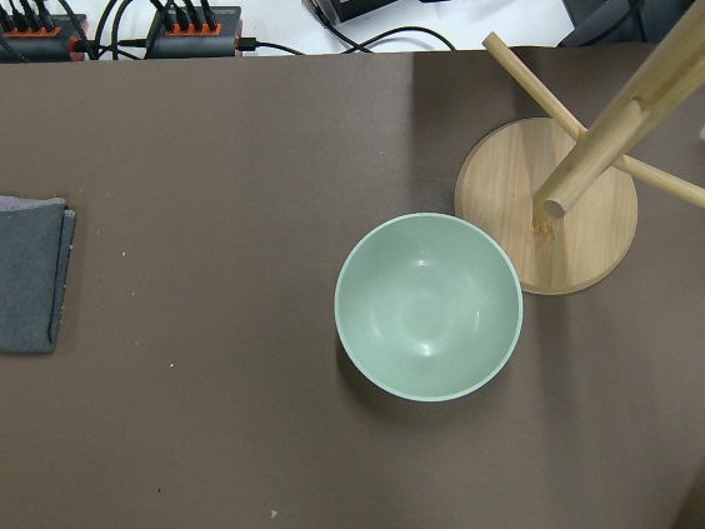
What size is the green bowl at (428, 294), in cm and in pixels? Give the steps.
Actual span: about 13.4 cm
Edges: (428, 214), (428, 400)
Span in pixels = 400 - 214 = 186 px
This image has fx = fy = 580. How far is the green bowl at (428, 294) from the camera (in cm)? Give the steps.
Distance from the camera = focal length * actual span / span in pixels = 580 * 13.4 / 186 = 41.8 cm
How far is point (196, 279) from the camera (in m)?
0.477
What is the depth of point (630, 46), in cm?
52.2
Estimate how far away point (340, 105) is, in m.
0.511
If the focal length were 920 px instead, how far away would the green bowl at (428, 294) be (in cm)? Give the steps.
Distance from the camera = focal length * actual span / span in pixels = 920 * 13.4 / 186 = 66.3 cm
